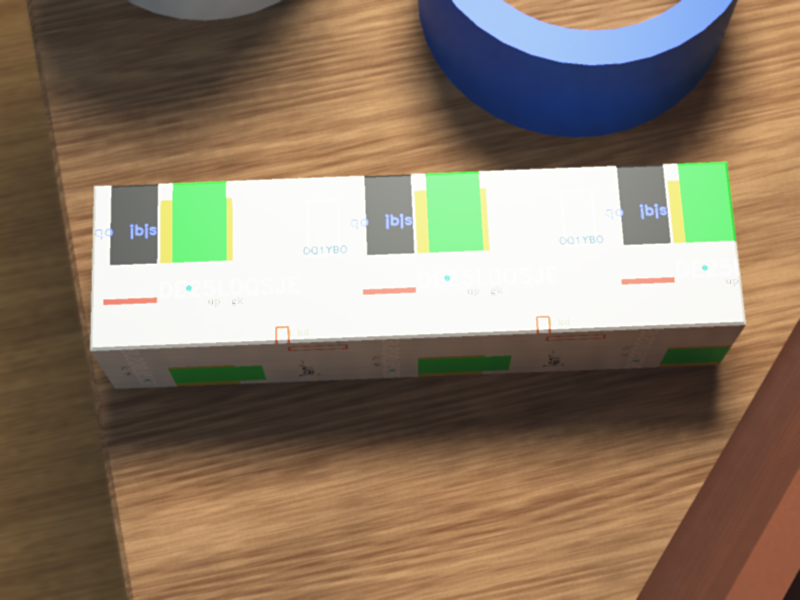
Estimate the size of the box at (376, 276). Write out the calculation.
Real span ≈ 17.4 cm
Edge pixels: (92, 288), (738, 263)
Apparent span = √((738 - 92)² + (288 - 263)²) = 646 px
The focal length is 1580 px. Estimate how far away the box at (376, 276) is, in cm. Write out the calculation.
Distance from the camera = focal length · real span / apparent span = 1580 · 17.4 / 646 = 42.6 cm
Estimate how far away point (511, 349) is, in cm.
43.4
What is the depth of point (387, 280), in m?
0.424
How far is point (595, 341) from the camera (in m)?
0.430
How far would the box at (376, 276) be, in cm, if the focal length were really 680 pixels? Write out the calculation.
Distance from the camera = focal length · real span / apparent span = 680 · 17.4 / 646 = 18.3 cm
